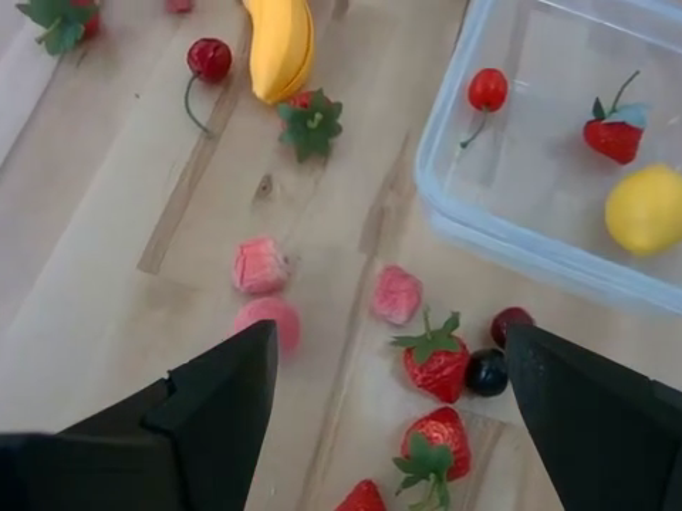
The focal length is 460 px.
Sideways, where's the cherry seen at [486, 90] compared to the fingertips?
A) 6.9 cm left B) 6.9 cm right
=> B
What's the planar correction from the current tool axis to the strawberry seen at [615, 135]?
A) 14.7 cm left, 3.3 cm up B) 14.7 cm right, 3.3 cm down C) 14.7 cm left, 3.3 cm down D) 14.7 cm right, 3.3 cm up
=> D
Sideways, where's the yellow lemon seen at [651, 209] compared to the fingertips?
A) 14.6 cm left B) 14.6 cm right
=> B
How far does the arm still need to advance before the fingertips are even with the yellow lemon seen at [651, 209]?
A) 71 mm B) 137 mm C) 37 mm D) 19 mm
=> B
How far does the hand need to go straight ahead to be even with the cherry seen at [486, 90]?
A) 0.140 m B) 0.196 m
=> B
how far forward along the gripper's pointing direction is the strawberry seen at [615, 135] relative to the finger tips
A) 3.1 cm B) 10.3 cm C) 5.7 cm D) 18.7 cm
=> D
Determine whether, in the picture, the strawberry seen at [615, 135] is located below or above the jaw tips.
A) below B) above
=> B
